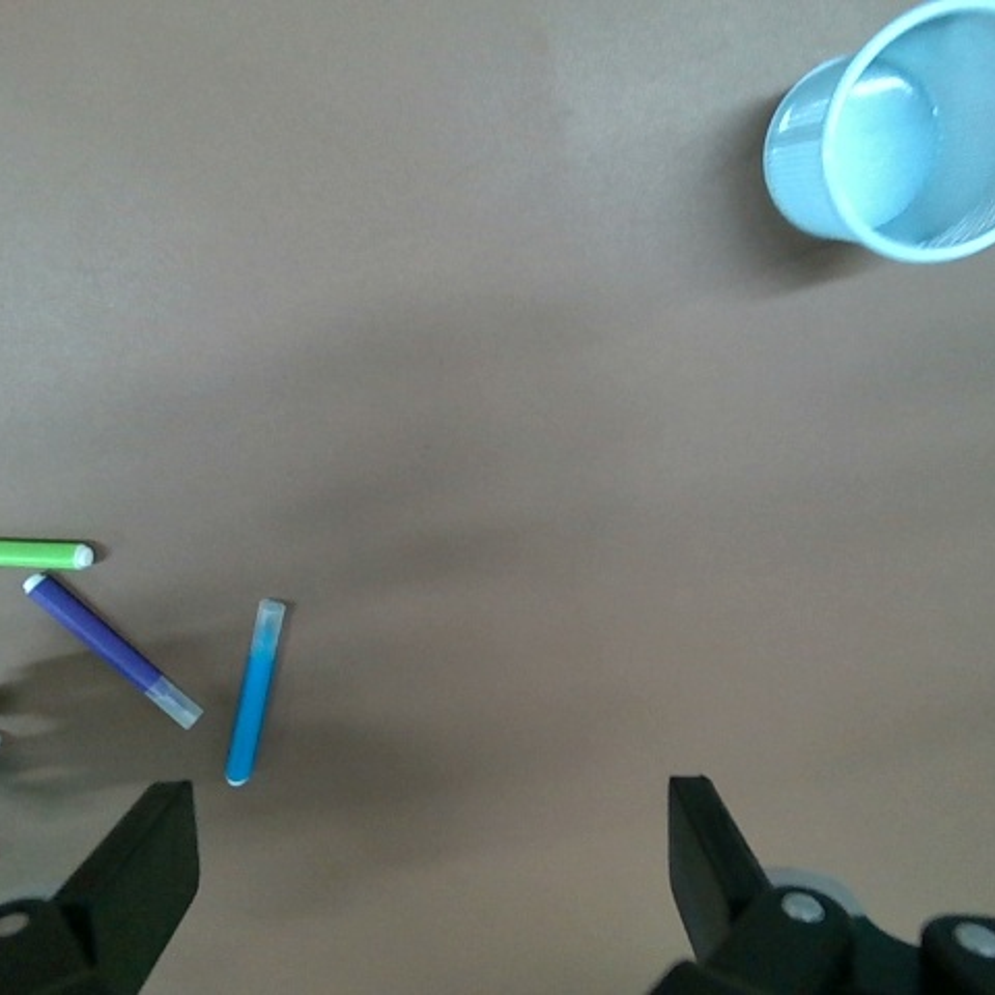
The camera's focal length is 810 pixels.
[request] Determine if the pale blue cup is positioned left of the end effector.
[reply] No
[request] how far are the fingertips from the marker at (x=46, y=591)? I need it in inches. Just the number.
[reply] 15.8
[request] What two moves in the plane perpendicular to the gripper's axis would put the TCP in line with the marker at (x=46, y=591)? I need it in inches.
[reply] 9.8 to the left, 1.2 down
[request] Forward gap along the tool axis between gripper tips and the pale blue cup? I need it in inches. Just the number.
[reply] 9.0
